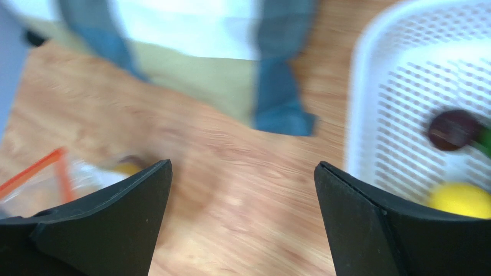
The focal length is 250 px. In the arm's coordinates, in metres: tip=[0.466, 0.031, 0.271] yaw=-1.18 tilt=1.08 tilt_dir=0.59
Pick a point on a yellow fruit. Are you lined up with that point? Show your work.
Yellow fruit: pixel (457, 197)
Where the gripper would land, going straight down: (300, 173)
Gap right in the picture: about 0.169 m
Gap up in the picture: about -0.028 m
Picture right, in the arm's axes = (cos(yaw), sin(yaw)) = (cos(-1.18), sin(-1.18)) = (0.381, -0.925)
Picture up, in the arm's axes = (-sin(yaw), cos(yaw)) = (0.925, 0.381)
Move = gap right * picture right + gap up * picture up = 0.169 * (0.381, -0.925) + (-0.028) * (0.925, 0.381) = (0.038, -0.167) m
Target = tip + move = (0.466, 0.031) + (0.038, -0.167) = (0.504, -0.136) m
Length of the move = sqrt(0.038^2 + (-0.167)^2) = 0.171 m
Lined up (within 0.02 m)? 0.171 >= 0.02, so no
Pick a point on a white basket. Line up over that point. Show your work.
White basket: pixel (422, 64)
Where the gripper would land, going straight down: (300, 173)
Gap right in the picture: about 0.168 m
Gap up in the picture: about 0.141 m
Picture right, in the arm's axes = (cos(yaw), sin(yaw)) = (cos(-1.18), sin(-1.18)) = (0.381, -0.925)
Picture up, in the arm's axes = (-sin(yaw), cos(yaw)) = (0.925, 0.381)
Move = gap right * picture right + gap up * picture up = 0.168 * (0.381, -0.925) + 0.141 * (0.925, 0.381) = (0.194, -0.102) m
Target = tip + move = (0.466, 0.031) + (0.194, -0.102) = (0.660, -0.071) m
Length of the move = sqrt(0.194^2 + (-0.102)^2) = 0.219 m
Already lined up (within 0.02 m)? 0.219 >= 0.02, so no
